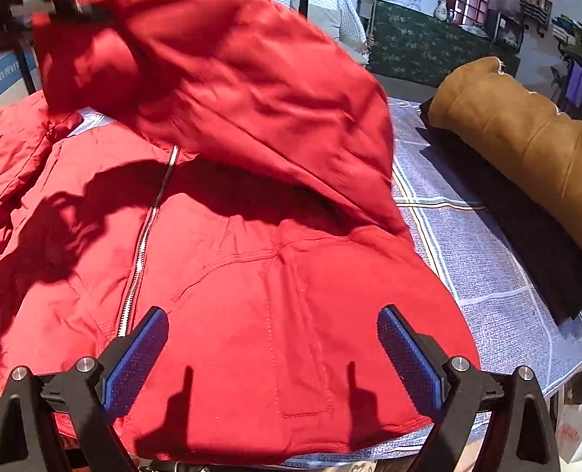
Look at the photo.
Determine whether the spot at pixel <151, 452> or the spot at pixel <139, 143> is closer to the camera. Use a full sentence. From the camera's viewpoint, the closer of the spot at pixel <151, 452> and the spot at pixel <139, 143> is the spot at pixel <151, 452>.
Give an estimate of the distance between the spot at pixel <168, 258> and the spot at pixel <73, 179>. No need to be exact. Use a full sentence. The distance separating the spot at pixel <168, 258> and the spot at pixel <73, 179> is roughly 20 cm.
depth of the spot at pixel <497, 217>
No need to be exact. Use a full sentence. From where the picture was taken, the spot at pixel <497, 217> is about 34 cm away.
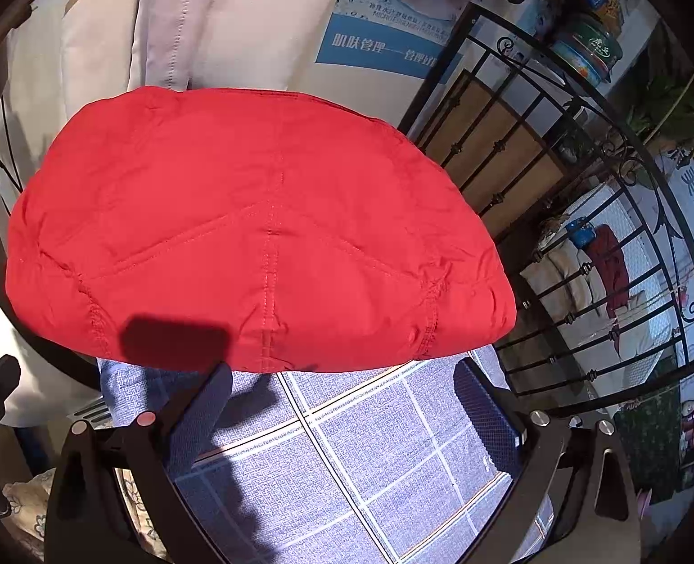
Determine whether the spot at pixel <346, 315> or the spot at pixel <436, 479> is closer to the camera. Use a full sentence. From the camera's viewpoint, the closer of the spot at pixel <346, 315> and the spot at pixel <436, 479> is the spot at pixel <346, 315>.
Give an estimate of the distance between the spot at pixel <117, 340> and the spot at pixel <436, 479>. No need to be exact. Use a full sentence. The distance separating the spot at pixel <117, 340> and the spot at pixel <436, 479> is roughly 47 cm.
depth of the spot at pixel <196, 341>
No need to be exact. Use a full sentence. From where the picture was taken, the spot at pixel <196, 341> is about 18 cm away.
